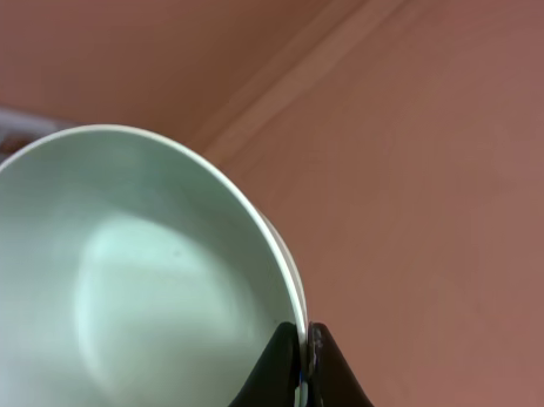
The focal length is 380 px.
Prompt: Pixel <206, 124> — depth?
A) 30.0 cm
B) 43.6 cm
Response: B) 43.6 cm

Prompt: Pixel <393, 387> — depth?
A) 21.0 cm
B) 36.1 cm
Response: B) 36.1 cm

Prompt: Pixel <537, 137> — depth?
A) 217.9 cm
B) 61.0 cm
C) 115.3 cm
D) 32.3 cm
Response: D) 32.3 cm

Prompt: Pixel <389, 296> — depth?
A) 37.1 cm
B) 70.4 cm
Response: A) 37.1 cm

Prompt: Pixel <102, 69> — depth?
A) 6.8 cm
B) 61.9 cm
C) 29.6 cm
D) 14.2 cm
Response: C) 29.6 cm

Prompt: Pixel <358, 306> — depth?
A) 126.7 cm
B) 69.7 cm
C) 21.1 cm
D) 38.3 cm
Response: D) 38.3 cm

